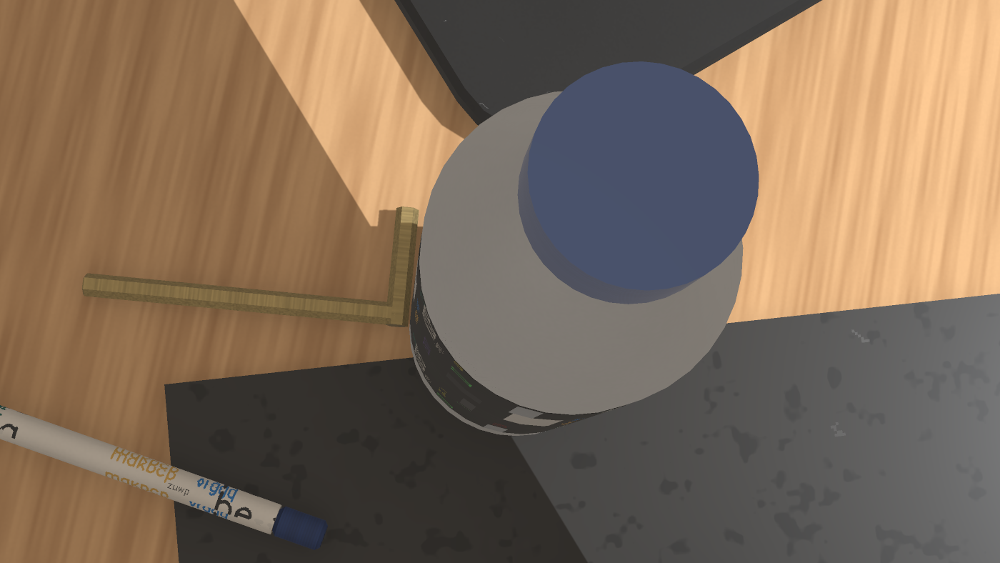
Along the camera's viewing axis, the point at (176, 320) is 337 millimetres out.
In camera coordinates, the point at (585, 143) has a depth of 171 millimetres.
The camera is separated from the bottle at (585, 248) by 169 millimetres.
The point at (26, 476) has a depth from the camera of 329 millimetres.
